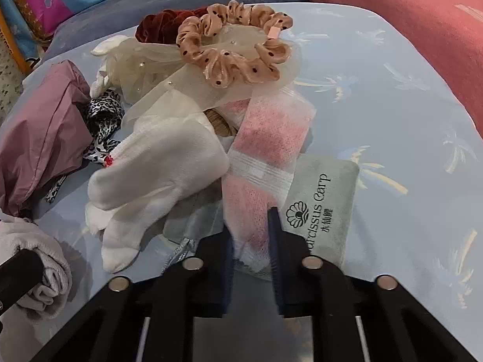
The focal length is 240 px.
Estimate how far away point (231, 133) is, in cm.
14.7
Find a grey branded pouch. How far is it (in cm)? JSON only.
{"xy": [324, 205], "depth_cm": 12.6}
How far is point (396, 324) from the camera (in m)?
0.047
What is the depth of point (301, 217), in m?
0.125
